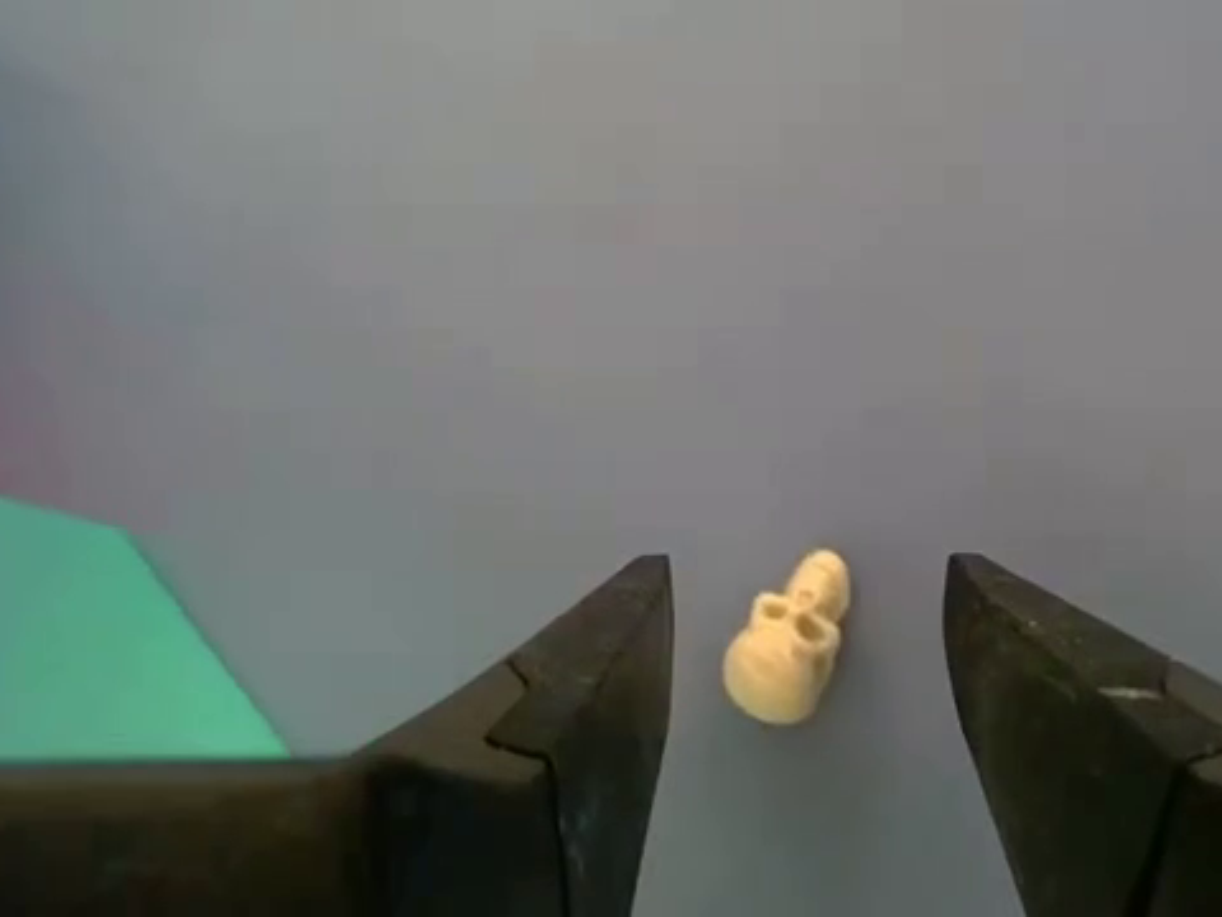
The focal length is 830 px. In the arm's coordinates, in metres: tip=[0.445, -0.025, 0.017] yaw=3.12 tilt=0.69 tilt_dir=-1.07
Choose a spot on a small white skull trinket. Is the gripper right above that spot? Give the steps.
Small white skull trinket: at (790, 645)
Spot straight below the gripper: (839, 606)
Gap right in the picture ≈ -0.006 m
Gap up in the picture ≈ -0.005 m
Picture right, in the arm's axes = (cos(yaw), sin(yaw)) = (cos(3.12), sin(3.12)) = (-1.000, 0.022)
Picture up, in the arm's axes = (-sin(yaw), cos(yaw)) = (-0.022, -1.000)
Move = gap right × picture right + gap up × picture up = -0.006 × (-1.000, 0.022) + (-0.005) × (-0.022, -1.000) = (0.006, 0.005) m
New position = tip + move = (0.445, -0.025) + (0.006, 0.005) = (0.451, -0.020) m
Length of the move = √(0.006² + 0.005²) = 0.008 m
Lined up (within 0.02 m)? 0.008 < 0.02, so yes
